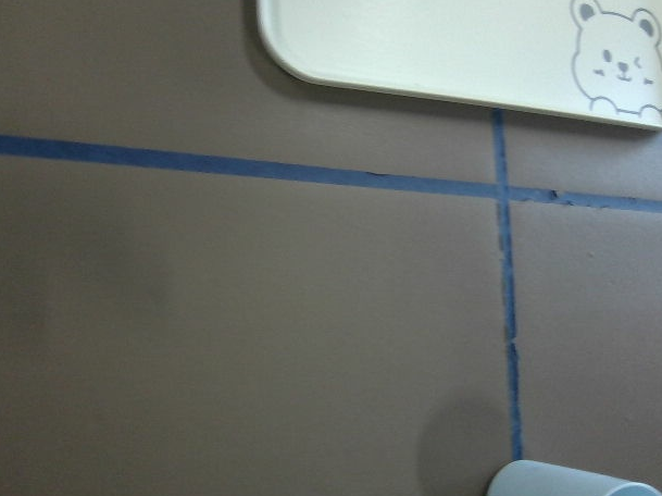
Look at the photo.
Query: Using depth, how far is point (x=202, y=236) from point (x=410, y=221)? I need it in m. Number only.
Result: 0.13
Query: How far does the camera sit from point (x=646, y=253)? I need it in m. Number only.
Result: 0.40
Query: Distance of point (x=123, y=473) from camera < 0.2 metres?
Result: no
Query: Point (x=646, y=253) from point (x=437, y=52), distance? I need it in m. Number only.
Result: 0.23
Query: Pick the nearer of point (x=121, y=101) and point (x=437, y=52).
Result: point (x=121, y=101)
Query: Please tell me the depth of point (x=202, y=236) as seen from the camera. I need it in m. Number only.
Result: 0.28
